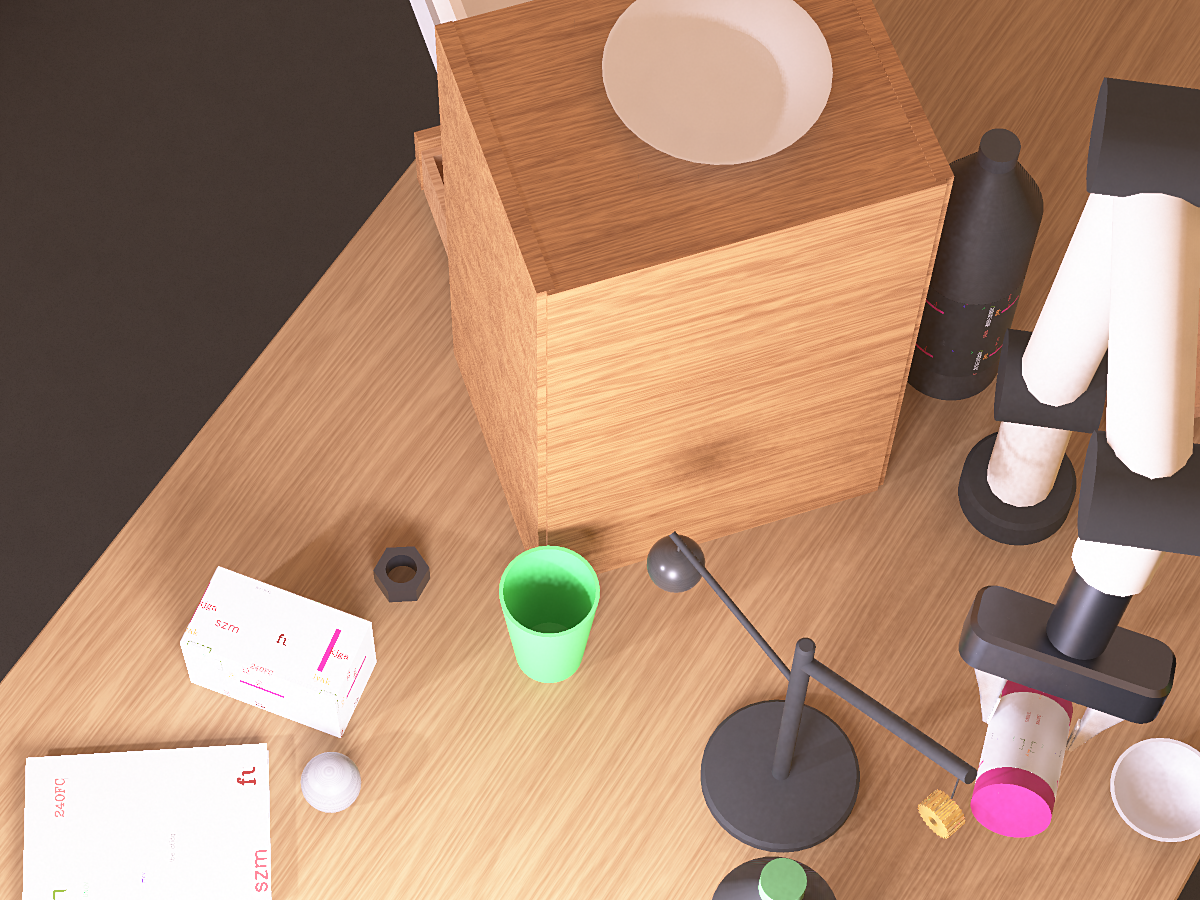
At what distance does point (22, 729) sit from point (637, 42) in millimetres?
731

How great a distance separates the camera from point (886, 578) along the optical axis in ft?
7.432

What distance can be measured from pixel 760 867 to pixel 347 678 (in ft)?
1.357

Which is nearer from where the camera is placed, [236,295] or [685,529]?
[685,529]

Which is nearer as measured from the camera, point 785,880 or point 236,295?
point 785,880

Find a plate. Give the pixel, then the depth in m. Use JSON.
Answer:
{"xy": [717, 76], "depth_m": 1.931}

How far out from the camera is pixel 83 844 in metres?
2.134

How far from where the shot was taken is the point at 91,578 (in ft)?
7.394

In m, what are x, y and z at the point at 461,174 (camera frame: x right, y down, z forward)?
(-0.099, -0.197, 2.027)

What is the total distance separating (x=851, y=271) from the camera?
1962 mm

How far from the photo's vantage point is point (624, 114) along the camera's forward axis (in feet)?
6.234

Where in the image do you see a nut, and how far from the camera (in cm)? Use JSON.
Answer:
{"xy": [394, 561], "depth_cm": 225.2}

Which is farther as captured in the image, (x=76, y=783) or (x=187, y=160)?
(x=187, y=160)

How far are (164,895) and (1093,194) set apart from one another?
2.866ft

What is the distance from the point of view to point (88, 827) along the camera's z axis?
2140mm

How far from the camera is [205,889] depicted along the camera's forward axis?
2119mm

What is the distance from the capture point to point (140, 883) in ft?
6.957

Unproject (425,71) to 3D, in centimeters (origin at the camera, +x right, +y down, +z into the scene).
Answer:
(-20.0, -43.4, 325.0)

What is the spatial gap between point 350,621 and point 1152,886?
0.641 m
